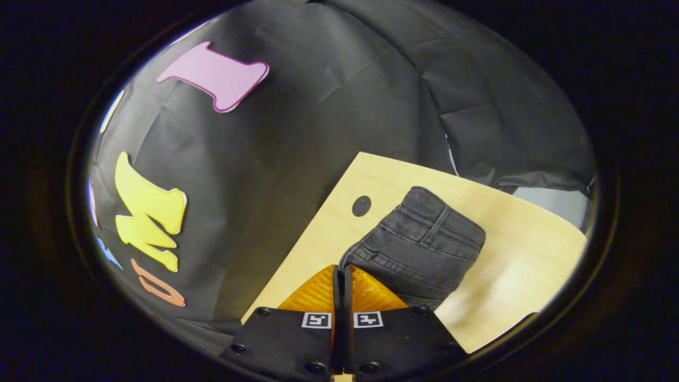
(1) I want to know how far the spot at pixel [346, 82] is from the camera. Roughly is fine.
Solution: 41cm
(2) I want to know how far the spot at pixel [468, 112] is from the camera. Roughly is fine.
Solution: 49cm
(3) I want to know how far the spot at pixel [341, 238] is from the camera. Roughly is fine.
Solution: 43cm
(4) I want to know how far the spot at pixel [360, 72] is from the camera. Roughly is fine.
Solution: 40cm
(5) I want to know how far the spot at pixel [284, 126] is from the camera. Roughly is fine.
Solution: 39cm
